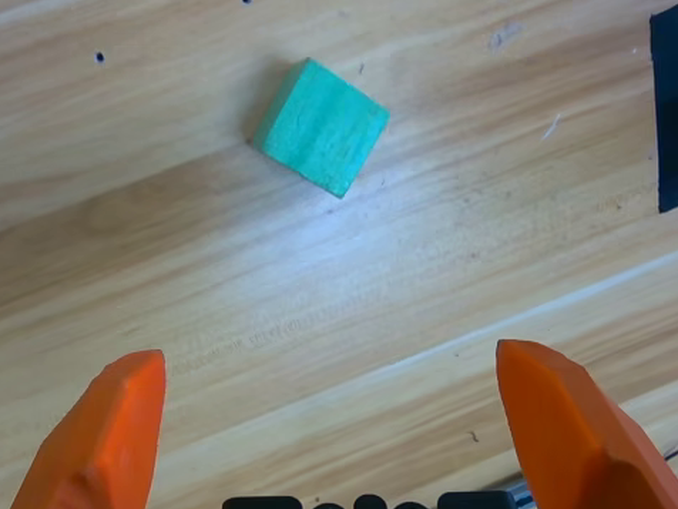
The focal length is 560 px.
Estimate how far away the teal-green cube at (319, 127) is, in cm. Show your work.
True size ≈ 3.9 cm
Edge pixels: (295, 170), (346, 83)
Apparent size = √((346 − 295)² + (170 − 83)²) = 101 px
Distance from the camera = focal length × true size ÷ apparent size = 560 × 3.9 ÷ 101 = 21.6 cm
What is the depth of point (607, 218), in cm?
31.0
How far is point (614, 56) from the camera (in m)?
0.28
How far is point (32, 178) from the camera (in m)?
0.25
